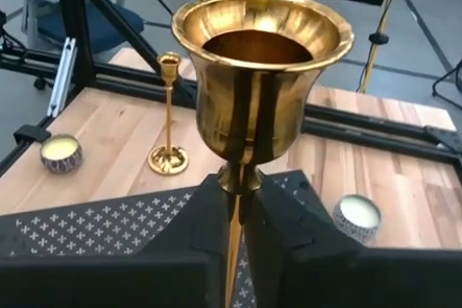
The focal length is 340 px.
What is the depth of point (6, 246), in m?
0.29
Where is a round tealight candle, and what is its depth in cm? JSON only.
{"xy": [59, 146], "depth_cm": 53.0}
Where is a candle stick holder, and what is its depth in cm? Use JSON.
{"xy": [168, 156], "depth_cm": 55.8}
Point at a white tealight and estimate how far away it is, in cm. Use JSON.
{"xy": [358, 209], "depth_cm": 47.5}
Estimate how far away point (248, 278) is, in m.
0.29
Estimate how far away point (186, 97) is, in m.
0.66
